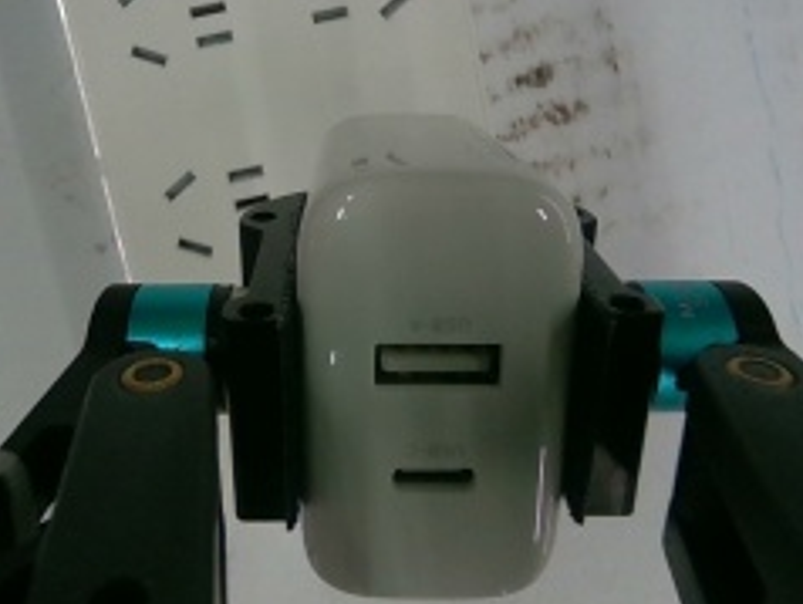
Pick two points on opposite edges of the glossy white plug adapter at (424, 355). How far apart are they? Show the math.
Real span ≈ 2.9 cm
Edges: (305, 355), (568, 355)
Span in pixels = 568 - 305 = 263 px
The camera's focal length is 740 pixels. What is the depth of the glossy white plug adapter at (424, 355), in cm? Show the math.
Depth = focal length · real span / span in pixels = 740 · 2.9 / 263 = 8.2 cm
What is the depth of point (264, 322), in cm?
7.7
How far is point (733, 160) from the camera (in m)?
0.197
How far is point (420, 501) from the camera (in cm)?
8.4
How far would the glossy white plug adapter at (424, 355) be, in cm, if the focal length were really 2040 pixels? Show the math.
Depth = focal length · real span / span in pixels = 2040 · 2.9 / 263 = 22.5 cm
